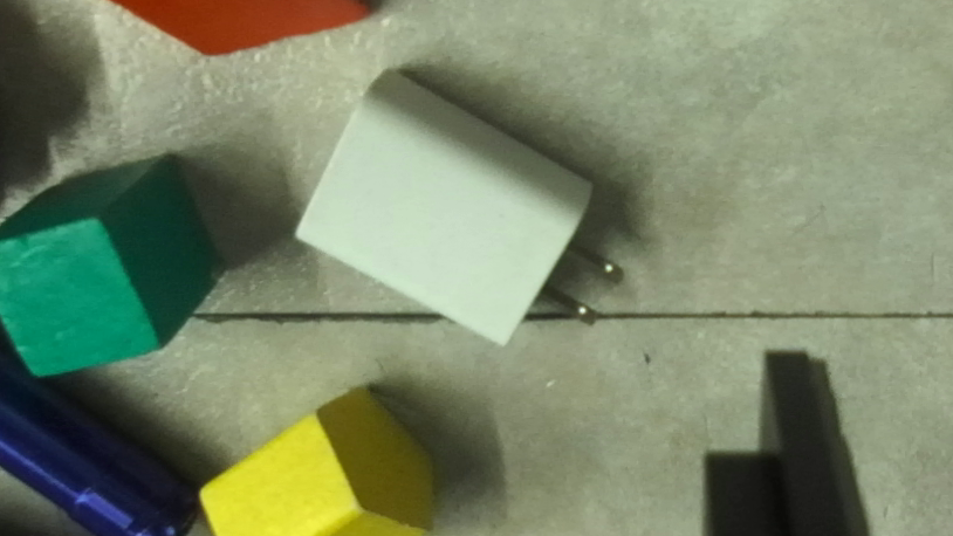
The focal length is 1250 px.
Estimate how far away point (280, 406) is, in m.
0.32
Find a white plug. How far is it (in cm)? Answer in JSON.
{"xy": [448, 212], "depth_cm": 26.9}
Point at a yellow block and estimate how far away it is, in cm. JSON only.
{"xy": [323, 501], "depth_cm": 29.0}
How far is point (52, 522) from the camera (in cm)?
34.0
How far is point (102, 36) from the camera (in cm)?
27.9
